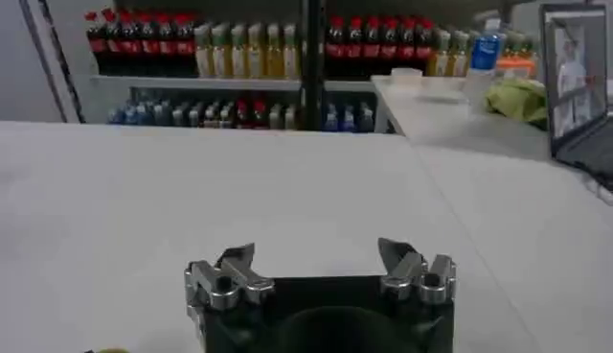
**What's the distance from my viewpoint to the spot at pixel column 31, row 119 in inches?**
About 79.7 inches

**How far back from the lens is the spot at pixel column 525, row 78 in inches?**
About 36.2 inches

**Along the viewing direction, how far away is the spot at pixel column 238, row 149 in inches?**
About 22.1 inches

